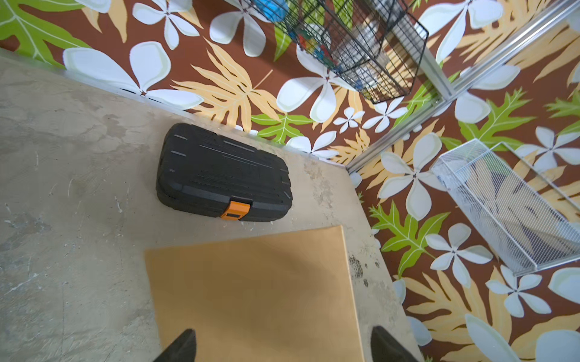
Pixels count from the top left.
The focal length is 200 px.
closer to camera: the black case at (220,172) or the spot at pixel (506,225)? the black case at (220,172)
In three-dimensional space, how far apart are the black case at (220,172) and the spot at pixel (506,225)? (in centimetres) 65.7cm
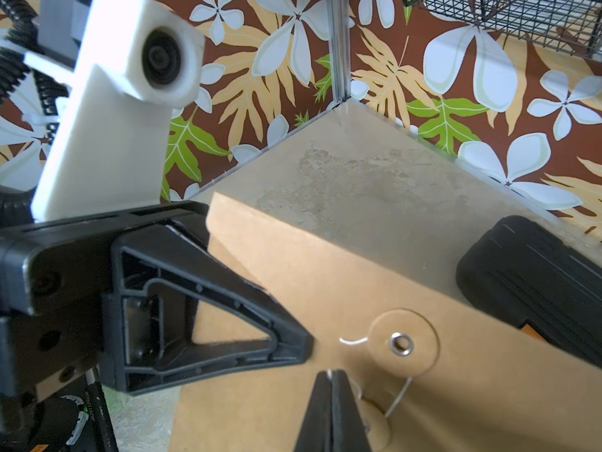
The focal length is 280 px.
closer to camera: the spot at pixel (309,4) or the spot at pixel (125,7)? the spot at pixel (125,7)
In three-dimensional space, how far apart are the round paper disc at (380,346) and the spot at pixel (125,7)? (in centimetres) 13.8cm
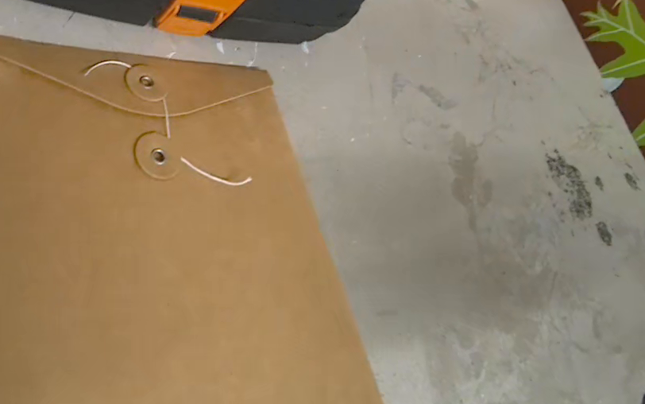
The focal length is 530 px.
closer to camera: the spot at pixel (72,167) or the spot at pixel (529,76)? the spot at pixel (72,167)
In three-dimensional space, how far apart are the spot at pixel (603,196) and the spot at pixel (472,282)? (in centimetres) 20.9cm
